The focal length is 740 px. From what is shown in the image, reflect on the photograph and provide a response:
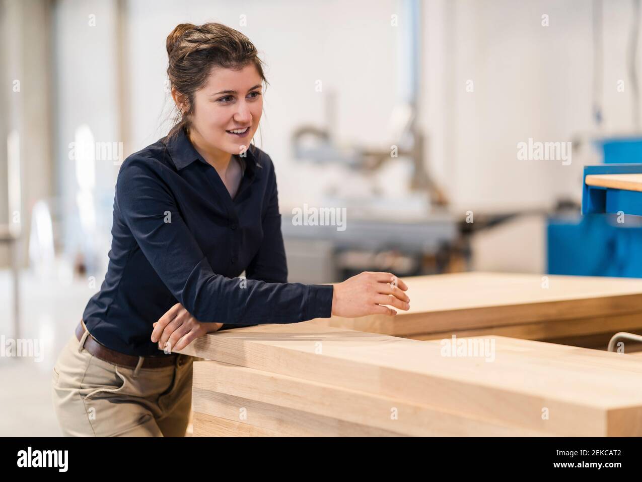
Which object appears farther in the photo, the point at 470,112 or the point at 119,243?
the point at 470,112

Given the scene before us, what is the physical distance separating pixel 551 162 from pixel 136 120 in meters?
5.23

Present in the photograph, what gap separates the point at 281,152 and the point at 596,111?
10.6 feet

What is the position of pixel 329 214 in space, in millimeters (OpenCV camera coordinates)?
(54, -178, 4969)

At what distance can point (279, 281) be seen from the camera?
1711 millimetres

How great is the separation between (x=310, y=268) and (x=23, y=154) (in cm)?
588

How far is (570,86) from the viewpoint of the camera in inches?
227

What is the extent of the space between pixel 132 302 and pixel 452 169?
5.39m

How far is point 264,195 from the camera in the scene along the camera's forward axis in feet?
5.35

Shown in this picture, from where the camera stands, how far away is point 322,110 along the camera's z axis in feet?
23.8

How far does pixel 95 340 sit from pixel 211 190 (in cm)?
39

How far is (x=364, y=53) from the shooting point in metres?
6.81

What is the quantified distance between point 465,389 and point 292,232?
399 cm

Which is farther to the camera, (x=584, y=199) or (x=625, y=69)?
(x=625, y=69)

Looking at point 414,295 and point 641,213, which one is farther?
point 414,295

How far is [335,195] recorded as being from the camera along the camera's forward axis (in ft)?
17.6

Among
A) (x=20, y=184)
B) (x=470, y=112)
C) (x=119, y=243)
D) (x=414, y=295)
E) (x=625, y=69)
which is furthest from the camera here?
(x=20, y=184)

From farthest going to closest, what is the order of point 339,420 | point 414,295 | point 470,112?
point 470,112 > point 414,295 > point 339,420

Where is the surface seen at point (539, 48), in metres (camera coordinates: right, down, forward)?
(1.76, -1.56, 5.97)

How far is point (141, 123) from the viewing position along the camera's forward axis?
9.01m

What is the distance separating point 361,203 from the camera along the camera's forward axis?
5040 mm

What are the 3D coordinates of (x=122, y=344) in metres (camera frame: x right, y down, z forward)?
(-0.40, 0.21, 1.49)

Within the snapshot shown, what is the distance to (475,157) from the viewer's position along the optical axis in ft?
21.2
